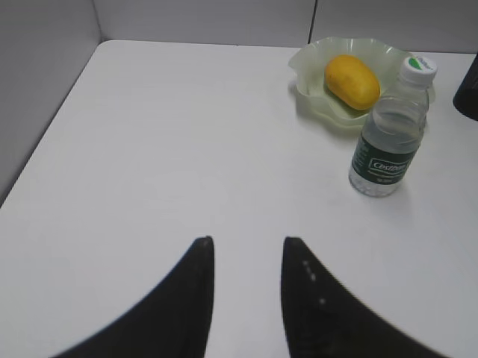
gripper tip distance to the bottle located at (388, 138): 31 centimeters
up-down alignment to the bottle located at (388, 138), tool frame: down: 4 centimeters
